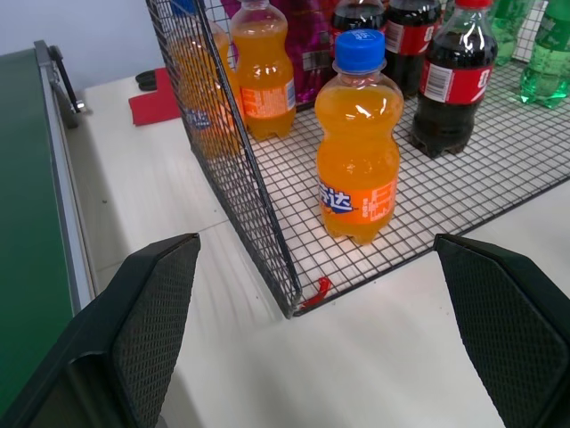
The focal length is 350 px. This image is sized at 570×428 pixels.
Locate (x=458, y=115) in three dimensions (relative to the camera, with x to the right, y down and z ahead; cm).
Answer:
(16.7, -9.6, 33.6)

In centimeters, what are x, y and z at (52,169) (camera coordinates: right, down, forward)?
(-21.9, -4.3, 33.0)

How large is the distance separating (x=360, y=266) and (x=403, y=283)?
0.123ft

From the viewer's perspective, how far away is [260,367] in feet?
0.805

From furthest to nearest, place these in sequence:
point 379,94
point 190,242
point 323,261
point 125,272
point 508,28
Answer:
point 508,28
point 323,261
point 379,94
point 190,242
point 125,272

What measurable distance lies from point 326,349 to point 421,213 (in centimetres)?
16.2

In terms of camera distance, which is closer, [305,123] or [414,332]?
[414,332]

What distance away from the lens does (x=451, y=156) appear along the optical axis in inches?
15.25

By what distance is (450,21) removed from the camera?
309 mm

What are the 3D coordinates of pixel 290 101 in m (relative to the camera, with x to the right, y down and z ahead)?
(0.007, -0.129, 0.398)

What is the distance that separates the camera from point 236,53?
1.242ft

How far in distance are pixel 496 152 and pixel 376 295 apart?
0.235 m

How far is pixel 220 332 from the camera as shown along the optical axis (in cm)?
26.4

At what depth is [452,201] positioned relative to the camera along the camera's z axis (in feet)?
1.119

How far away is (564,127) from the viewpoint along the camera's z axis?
0.404 m

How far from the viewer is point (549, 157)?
37.1 cm

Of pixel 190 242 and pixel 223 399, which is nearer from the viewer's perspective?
pixel 190 242

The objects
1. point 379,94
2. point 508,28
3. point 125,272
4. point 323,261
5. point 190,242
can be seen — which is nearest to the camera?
point 125,272

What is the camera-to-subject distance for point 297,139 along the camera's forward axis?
1.414 ft

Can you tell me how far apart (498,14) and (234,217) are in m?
0.414

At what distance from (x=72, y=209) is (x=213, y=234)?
0.120 meters

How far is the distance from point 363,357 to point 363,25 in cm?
31.6
